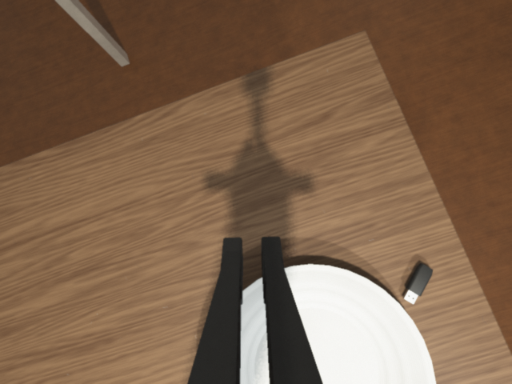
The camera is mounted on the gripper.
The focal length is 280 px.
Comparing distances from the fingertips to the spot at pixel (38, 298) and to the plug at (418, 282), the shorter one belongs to the plug at (418, 282).
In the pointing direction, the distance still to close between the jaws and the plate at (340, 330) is 3 inches.
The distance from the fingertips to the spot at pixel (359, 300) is 10 inches.
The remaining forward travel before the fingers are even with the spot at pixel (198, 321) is 4 inches.
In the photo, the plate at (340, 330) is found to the right of the gripper.
